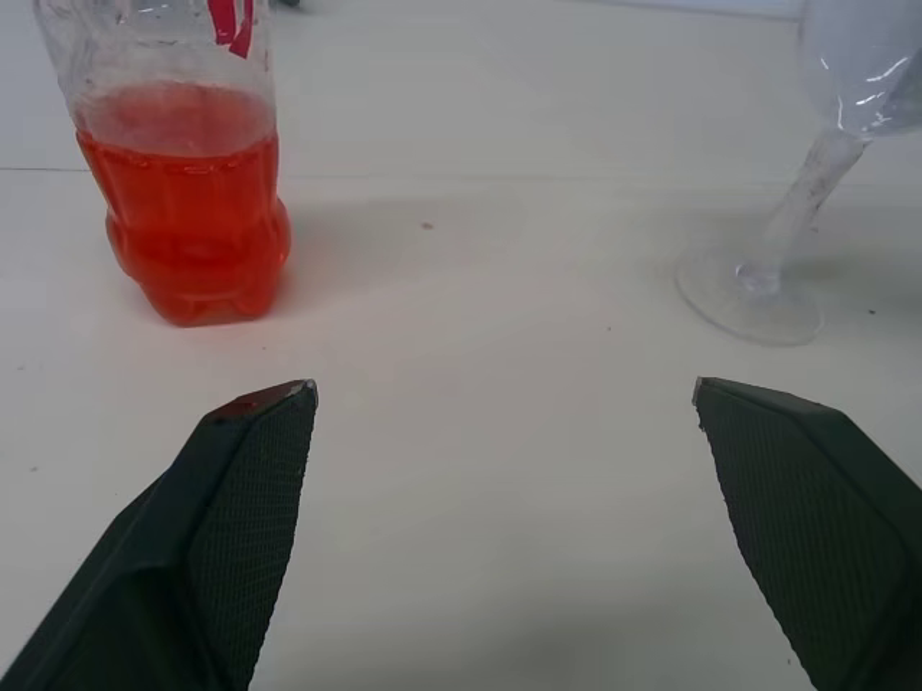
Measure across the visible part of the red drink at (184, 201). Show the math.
Actual size: about 5.4 cm
Edges: (109, 211), (276, 190)
Apparent size = sqrt((276 - 109)^2 + (211 - 190)^2) = 168 px
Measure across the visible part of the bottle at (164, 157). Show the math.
Actual size: about 5.7 cm
Edges: (88, 165), (277, 147)
Apparent size = sqrt((277 - 88)^2 + (165 - 147)^2) = 190 px
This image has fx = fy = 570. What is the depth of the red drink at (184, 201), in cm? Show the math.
Distance = focal length * actual size / apparent size = 570 * 5.4 / 168 = 18.3 cm
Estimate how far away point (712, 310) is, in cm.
25.7
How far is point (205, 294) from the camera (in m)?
0.201
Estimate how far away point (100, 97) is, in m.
0.156
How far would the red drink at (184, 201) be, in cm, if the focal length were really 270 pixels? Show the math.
Distance = focal length * actual size / apparent size = 270 * 5.4 / 168 = 8.7 cm
